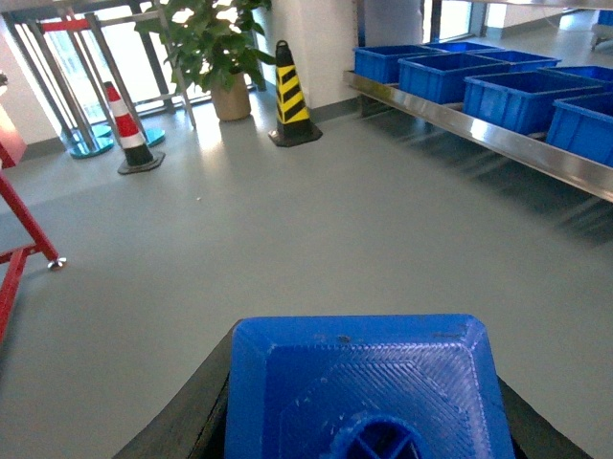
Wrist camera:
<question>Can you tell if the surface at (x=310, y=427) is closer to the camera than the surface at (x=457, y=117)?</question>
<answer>Yes.</answer>
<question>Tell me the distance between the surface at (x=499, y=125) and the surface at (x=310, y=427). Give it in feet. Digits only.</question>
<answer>6.1</answer>
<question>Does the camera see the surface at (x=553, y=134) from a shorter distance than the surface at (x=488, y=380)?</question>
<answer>No.</answer>
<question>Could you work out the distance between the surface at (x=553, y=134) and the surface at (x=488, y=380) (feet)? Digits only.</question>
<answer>5.6</answer>
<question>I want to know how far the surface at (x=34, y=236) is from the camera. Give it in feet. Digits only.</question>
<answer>5.6</answer>
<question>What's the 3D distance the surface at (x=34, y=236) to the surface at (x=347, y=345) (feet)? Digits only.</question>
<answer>6.8</answer>
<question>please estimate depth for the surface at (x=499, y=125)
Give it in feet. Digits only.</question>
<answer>5.4</answer>
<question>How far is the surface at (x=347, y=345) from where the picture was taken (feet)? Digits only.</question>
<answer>0.2</answer>
